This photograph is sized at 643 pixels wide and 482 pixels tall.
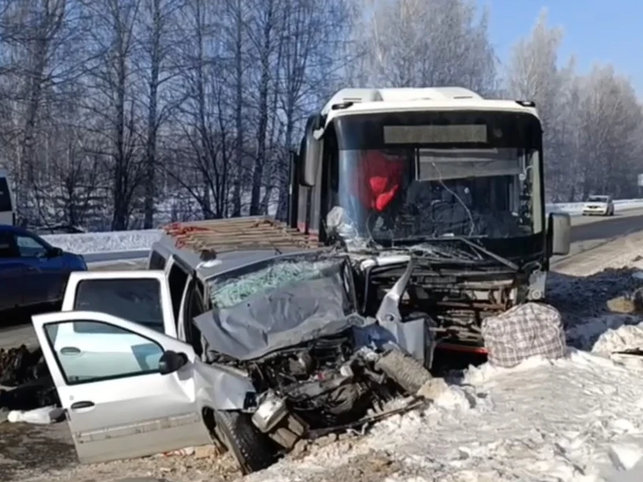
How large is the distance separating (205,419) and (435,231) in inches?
154

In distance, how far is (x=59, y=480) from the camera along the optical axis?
6770 millimetres

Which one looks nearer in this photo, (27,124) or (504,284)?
(504,284)

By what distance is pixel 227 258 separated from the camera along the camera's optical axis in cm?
818

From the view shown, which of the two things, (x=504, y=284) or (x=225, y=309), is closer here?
(x=225, y=309)

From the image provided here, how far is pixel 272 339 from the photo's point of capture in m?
7.17

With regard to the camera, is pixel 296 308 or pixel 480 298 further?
pixel 480 298

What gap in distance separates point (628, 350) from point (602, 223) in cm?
3775

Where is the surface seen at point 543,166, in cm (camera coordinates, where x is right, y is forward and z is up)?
(254, 1024, 85)

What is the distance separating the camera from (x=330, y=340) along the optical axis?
24.2 feet

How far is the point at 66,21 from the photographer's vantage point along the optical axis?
35800 mm

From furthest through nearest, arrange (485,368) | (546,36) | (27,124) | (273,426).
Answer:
(546,36) → (27,124) → (485,368) → (273,426)

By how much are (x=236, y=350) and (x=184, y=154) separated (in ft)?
117

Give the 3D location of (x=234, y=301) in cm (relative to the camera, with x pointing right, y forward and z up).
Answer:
(-73, 756, -51)

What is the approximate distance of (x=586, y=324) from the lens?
12.5 m

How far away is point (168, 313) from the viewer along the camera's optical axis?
7.16m

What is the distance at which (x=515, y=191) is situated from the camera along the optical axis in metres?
9.92

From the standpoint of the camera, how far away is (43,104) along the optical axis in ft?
115

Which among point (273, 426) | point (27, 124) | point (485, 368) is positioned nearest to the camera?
point (273, 426)

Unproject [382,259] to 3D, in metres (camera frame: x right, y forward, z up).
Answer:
(0.59, 8.73, -0.18)

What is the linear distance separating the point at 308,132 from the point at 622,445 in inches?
227

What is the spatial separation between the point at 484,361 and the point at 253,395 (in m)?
3.93

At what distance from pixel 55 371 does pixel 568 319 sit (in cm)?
866
